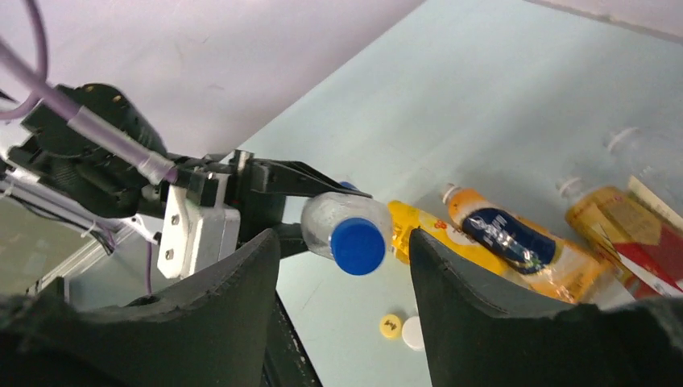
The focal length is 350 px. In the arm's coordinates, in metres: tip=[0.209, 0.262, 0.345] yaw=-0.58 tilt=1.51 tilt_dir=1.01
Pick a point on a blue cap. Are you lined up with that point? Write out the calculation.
Blue cap: pixel (357, 241)
Going straight down, the gripper lands at: (455, 364)
Error right in the picture ≈ -0.008 m
Error up in the picture ≈ 0.018 m
Picture right, in the arm's axes = (cos(yaw), sin(yaw)) = (cos(-0.58), sin(-0.58)) = (0.836, -0.548)
Picture up, in the arm's axes = (-sin(yaw), cos(yaw)) = (0.548, 0.836)
Move = error right × picture right + error up × picture up = -0.008 × (0.836, -0.548) + 0.018 × (0.548, 0.836) = (0.003, 0.019) m
Target = tip + move = (0.209, 0.262) + (0.003, 0.019) = (0.212, 0.281) m
Length of the move = √(0.003² + 0.019²) = 0.019 m
Lined up (within 0.02 m)? 0.019 < 0.02, so yes
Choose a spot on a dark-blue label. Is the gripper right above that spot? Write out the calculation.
Dark-blue label: pixel (515, 242)
Going straight down, the gripper lands at: (455, 364)
Error right in the picture ≈ 0.096 m
Error up in the picture ≈ 0.112 m
Picture right, in the arm's axes = (cos(yaw), sin(yaw)) = (cos(-0.58), sin(-0.58)) = (0.836, -0.548)
Picture up, in the arm's axes = (-sin(yaw), cos(yaw)) = (0.548, 0.836)
Move = error right × picture right + error up × picture up = 0.096 × (0.836, -0.548) + 0.112 × (0.548, 0.836) = (0.142, 0.041) m
Target = tip + move = (0.209, 0.262) + (0.142, 0.041) = (0.351, 0.303) m
Length of the move = √(0.142² + 0.041²) = 0.148 m
Lined up (within 0.02 m)? 0.148 ≥ 0.02, so no
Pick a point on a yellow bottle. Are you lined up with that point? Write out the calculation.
Yellow bottle: pixel (411, 218)
Going straight down, the gripper lands at: (455, 364)
Error right in the picture ≈ -0.018 m
Error up in the picture ≈ 0.170 m
Picture right, in the arm's axes = (cos(yaw), sin(yaw)) = (cos(-0.58), sin(-0.58)) = (0.836, -0.548)
Picture up, in the arm's axes = (-sin(yaw), cos(yaw)) = (0.548, 0.836)
Move = error right × picture right + error up × picture up = -0.018 × (0.836, -0.548) + 0.170 × (0.548, 0.836) = (0.078, 0.152) m
Target = tip + move = (0.209, 0.262) + (0.078, 0.152) = (0.287, 0.414) m
Length of the move = √(0.078² + 0.152²) = 0.171 m
Lined up (within 0.02 m)? 0.171 ≥ 0.02, so no
